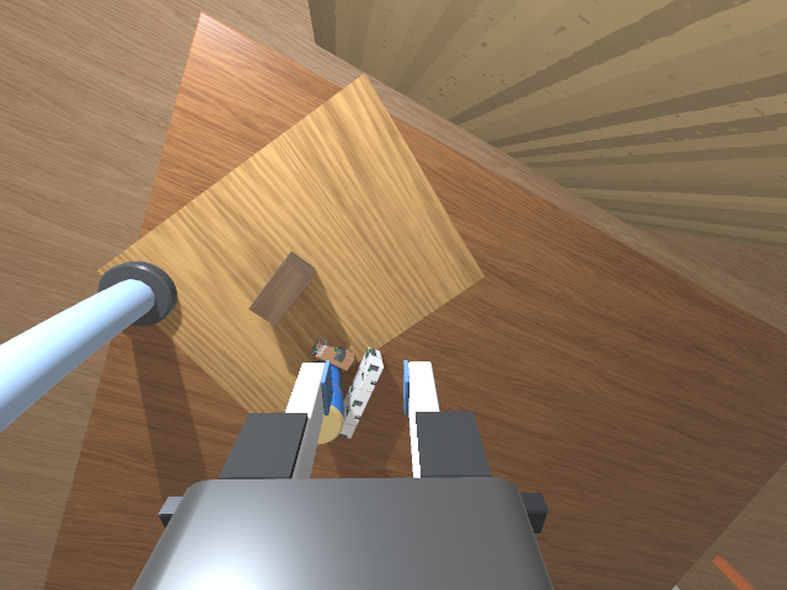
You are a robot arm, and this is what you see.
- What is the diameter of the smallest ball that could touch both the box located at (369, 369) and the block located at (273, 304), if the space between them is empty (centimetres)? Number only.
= 14.4
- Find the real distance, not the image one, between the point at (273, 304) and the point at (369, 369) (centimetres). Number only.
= 16.8
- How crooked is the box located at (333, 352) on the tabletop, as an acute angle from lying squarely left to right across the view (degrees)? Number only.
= 32
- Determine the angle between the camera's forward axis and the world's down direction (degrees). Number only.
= 21
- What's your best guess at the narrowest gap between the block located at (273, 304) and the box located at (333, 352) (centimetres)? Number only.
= 7.0
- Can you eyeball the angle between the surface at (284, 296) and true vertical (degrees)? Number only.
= 90
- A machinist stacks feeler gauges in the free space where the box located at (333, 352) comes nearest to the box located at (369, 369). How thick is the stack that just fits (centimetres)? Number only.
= 1.7
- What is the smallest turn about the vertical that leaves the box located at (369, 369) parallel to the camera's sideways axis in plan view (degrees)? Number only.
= 66
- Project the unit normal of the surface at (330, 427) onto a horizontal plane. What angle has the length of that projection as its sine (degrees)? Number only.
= 0
